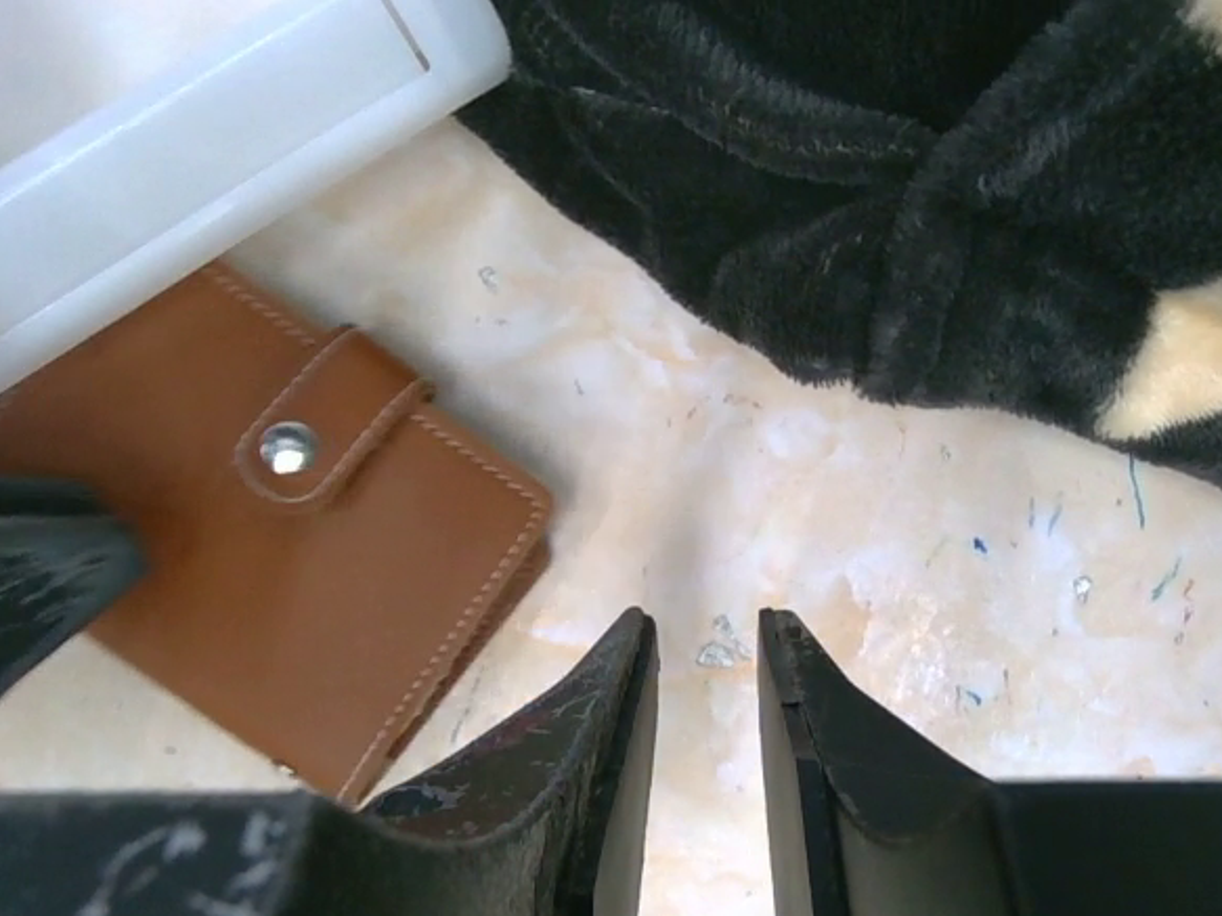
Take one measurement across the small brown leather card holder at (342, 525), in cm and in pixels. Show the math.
Real span ≈ 8.4 cm
Edge pixels: (125, 661), (374, 345)
Apparent span = √((374 - 125)² + (661 - 345)²) = 402 px
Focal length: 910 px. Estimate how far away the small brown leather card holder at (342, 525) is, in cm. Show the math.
Distance = focal length × real span / apparent span = 910 × 8.4 / 402 = 19.0 cm
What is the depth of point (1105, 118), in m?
0.103
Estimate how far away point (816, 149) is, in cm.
14.0
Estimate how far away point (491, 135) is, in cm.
17.9
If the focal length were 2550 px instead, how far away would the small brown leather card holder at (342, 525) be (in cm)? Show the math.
Distance = focal length × real span / apparent span = 2550 × 8.4 / 402 = 53.3 cm
